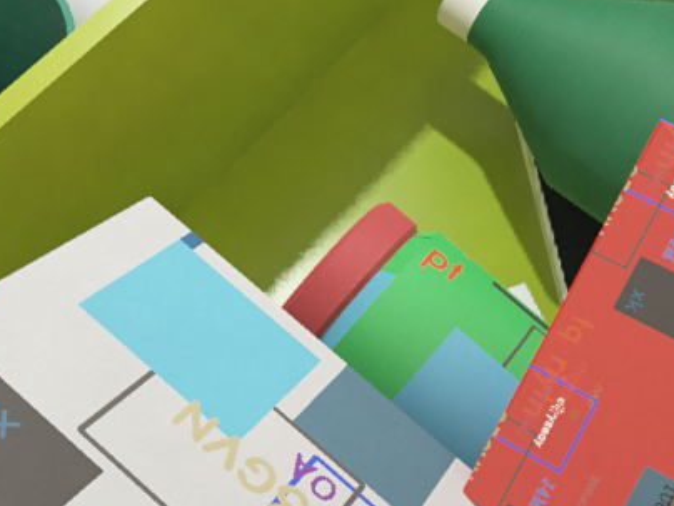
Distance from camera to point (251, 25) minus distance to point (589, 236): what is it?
-8.3 cm
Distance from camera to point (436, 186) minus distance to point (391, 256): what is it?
17.8 cm
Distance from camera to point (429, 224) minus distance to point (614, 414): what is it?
23.8 cm
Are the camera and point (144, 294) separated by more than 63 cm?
no
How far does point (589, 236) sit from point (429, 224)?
6.9 cm
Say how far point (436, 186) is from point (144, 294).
26.9 cm
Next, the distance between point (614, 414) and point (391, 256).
9.3 cm
